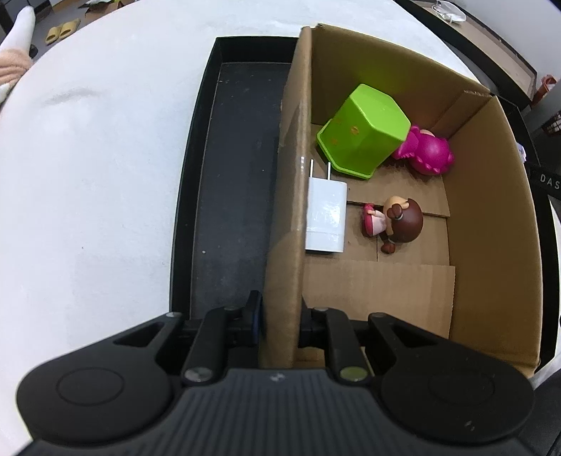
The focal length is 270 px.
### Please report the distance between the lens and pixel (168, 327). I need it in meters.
0.082 m

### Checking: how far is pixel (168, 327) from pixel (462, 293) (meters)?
0.217 m

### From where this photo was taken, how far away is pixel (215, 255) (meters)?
0.191 m

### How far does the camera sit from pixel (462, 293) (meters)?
0.180 m

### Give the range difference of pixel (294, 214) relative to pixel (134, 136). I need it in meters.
-0.119 m

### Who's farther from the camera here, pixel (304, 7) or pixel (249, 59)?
pixel (304, 7)

